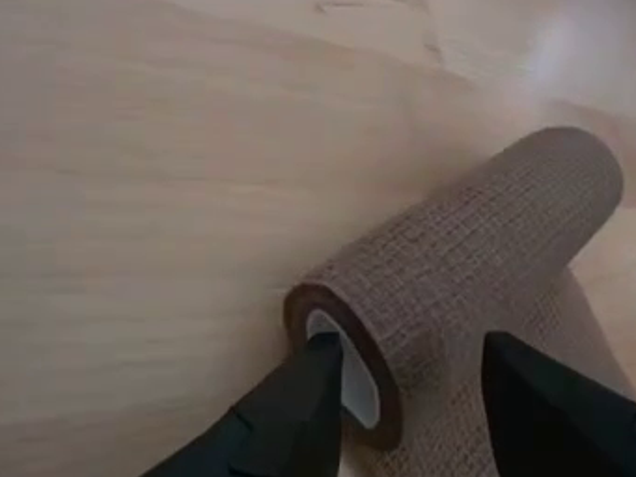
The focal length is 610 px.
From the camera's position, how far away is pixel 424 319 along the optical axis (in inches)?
4.33

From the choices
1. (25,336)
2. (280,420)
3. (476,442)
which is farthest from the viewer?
(476,442)

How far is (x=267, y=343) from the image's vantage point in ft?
0.409

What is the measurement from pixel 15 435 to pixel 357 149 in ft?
0.329

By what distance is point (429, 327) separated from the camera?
0.110 meters

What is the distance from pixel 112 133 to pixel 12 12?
2.9cm

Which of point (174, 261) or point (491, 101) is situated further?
point (491, 101)

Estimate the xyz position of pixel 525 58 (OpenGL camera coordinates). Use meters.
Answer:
(0.079, 0.068, -0.225)

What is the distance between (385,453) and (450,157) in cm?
9.2

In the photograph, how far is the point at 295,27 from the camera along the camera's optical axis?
0.161 m

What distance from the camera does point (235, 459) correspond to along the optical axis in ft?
0.203

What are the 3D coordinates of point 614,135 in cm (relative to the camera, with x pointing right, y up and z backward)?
(12.5, 4.4, -24.7)

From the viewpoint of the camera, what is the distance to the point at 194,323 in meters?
0.117

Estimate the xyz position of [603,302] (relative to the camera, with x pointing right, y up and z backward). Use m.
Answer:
(0.098, -0.022, -0.200)

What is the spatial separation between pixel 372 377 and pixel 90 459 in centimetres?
4.9

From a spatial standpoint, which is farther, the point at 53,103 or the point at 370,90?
the point at 370,90

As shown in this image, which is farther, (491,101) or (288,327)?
(491,101)

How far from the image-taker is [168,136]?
0.128m

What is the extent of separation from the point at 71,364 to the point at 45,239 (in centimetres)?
2.2

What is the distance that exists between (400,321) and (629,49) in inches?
9.87

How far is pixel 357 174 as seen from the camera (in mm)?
155

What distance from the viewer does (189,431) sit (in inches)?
4.32

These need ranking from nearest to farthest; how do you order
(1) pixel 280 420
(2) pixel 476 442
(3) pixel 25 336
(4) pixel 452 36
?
(1) pixel 280 420 < (3) pixel 25 336 < (2) pixel 476 442 < (4) pixel 452 36
